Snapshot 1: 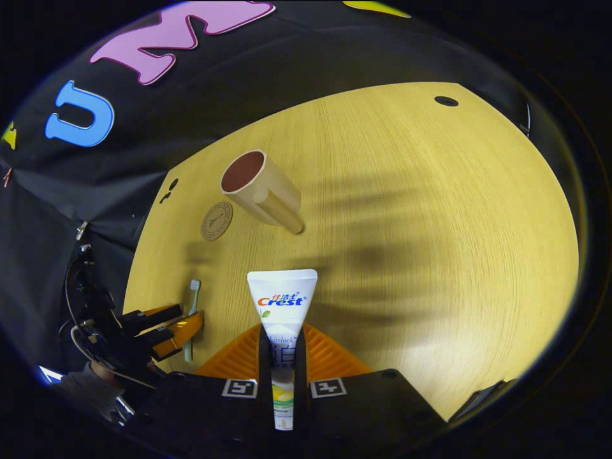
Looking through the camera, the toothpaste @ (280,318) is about twelve centimetres away.
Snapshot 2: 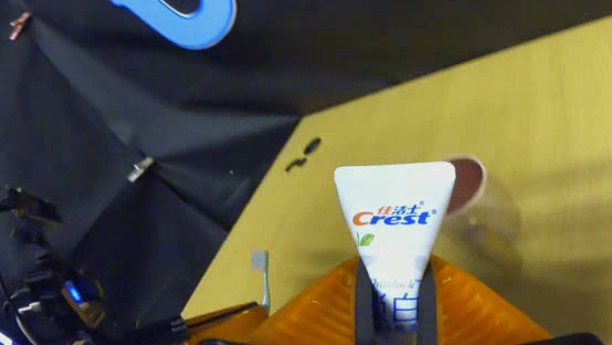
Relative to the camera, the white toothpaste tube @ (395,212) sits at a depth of thirteen centimetres.
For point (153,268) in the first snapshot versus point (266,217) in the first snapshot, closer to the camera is point (266,217) in the first snapshot.
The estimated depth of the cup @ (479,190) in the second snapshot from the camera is twenty-seven centimetres.
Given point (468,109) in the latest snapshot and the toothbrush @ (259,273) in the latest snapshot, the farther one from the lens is the toothbrush @ (259,273) in the latest snapshot.
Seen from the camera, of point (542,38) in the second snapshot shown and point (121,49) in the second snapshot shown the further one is point (121,49) in the second snapshot shown.
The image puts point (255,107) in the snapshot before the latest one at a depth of forty-six centimetres.
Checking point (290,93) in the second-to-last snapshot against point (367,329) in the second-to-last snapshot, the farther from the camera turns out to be point (290,93) in the second-to-last snapshot.
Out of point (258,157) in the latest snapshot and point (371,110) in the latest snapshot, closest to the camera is point (371,110) in the latest snapshot.
